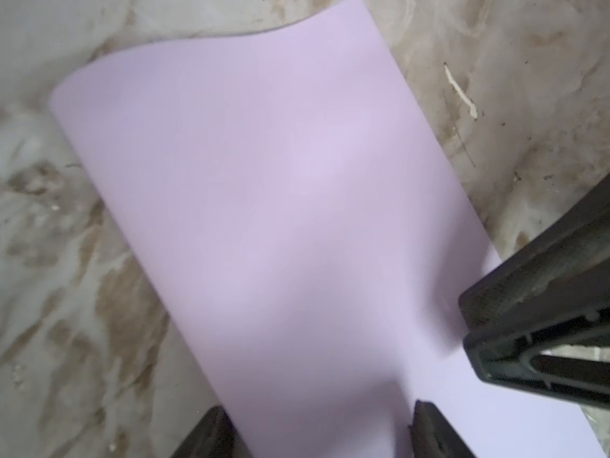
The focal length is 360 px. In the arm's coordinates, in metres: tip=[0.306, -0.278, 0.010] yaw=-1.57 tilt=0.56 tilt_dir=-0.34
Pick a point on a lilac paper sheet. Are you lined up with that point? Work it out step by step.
Lilac paper sheet: pixel (265, 161)
Spot straight below the gripper: (312, 420)
Gap right in the picture ≈ -0.014 m
Gap up in the picture ≈ 0.068 m
Picture right, in the arm's axes = (cos(yaw), sin(yaw)) = (cos(-1.57), sin(-1.57)) = (0.001, -1.000)
Picture up, in the arm's axes = (-sin(yaw), cos(yaw)) = (1.000, 0.001)
Move = gap right × picture right + gap up × picture up = -0.014 × (0.001, -1.000) + 0.068 × (1.000, 0.001) = (0.068, 0.014) m
Target = tip + move = (0.306, -0.278) + (0.068, 0.014) = (0.374, -0.264) m
Length of the move = √(0.068² + 0.014²) = 0.069 m
Lined up (within 0.02 m)? 0.069 ≥ 0.02, so no
